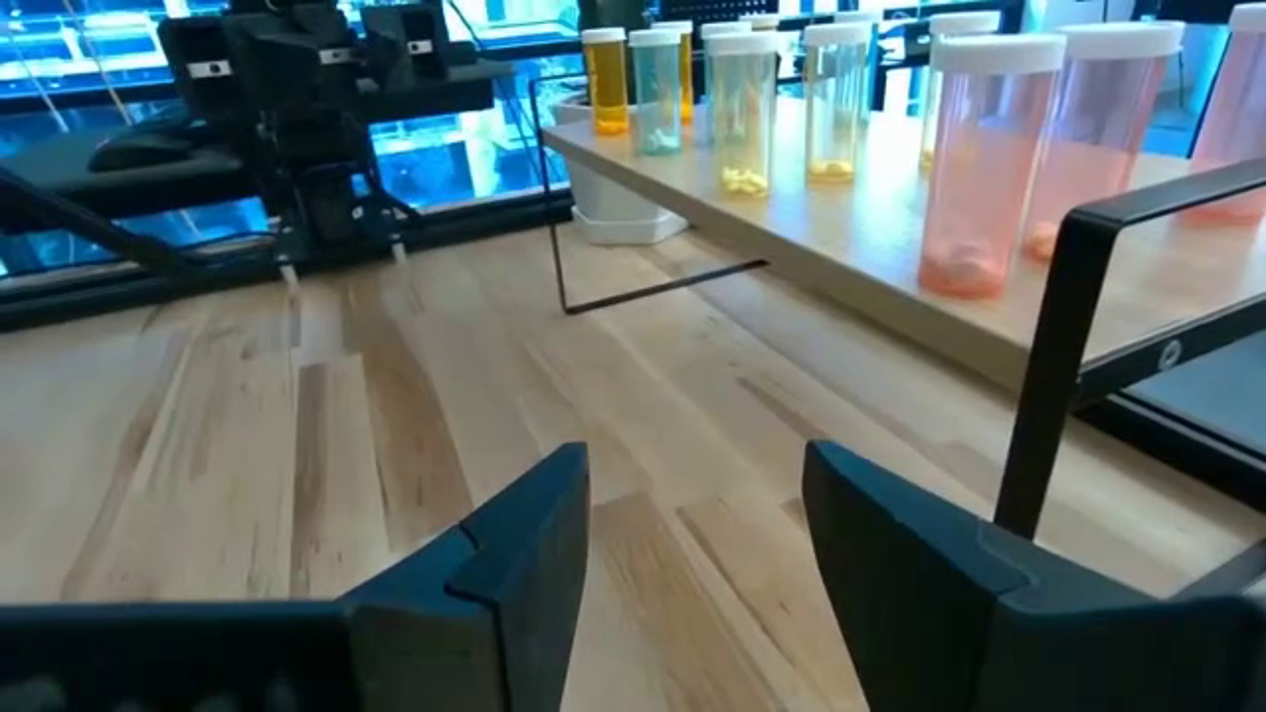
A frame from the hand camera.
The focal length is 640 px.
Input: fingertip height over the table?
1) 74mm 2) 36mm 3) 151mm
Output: 3) 151mm
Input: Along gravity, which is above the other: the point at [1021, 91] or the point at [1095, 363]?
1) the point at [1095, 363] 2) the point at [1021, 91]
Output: 2) the point at [1021, 91]
